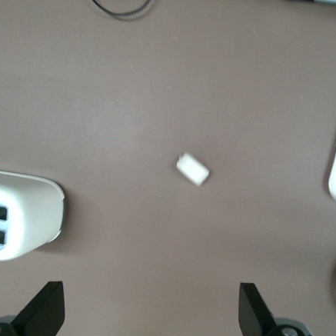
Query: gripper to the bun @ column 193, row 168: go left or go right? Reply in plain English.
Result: To reach the bun @ column 193, row 168, the hand has to go right.
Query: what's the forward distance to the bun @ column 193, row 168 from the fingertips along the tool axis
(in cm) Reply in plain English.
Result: Counting only the direction the gripper points, the bun @ column 193, row 168 is ahead of the jaw tips by 42.7 cm.
